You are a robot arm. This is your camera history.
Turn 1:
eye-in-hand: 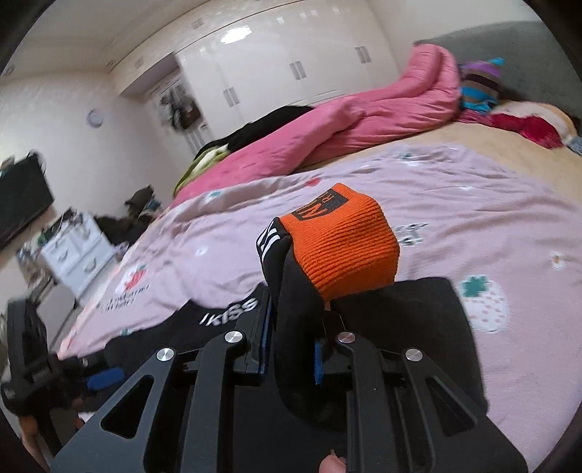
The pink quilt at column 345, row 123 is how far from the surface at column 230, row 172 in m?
0.483
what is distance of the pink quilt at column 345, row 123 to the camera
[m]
0.775
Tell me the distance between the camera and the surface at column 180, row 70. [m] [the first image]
2.193
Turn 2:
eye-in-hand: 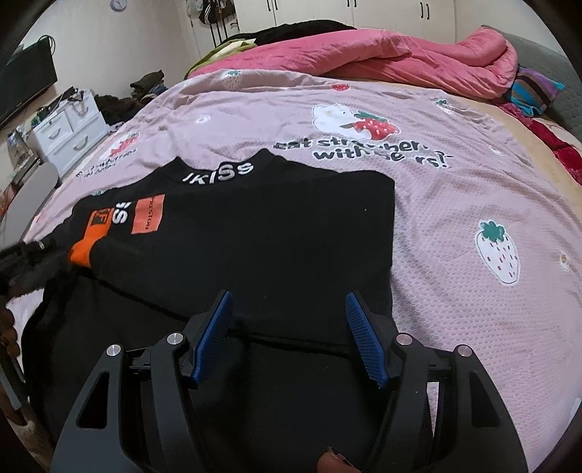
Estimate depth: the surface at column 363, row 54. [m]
0.533
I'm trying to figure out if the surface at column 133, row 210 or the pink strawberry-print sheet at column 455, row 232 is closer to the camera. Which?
pink strawberry-print sheet at column 455, row 232
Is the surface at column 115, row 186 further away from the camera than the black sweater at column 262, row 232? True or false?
True
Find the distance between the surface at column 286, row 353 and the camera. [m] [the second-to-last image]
0.080
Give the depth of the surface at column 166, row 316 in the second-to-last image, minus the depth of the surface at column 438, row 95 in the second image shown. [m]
-0.073
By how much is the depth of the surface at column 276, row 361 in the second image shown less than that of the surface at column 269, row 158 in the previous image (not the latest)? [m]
0.594
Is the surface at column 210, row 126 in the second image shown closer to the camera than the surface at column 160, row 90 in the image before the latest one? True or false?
True
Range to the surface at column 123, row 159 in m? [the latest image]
0.355
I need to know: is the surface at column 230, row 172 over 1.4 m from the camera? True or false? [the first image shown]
False
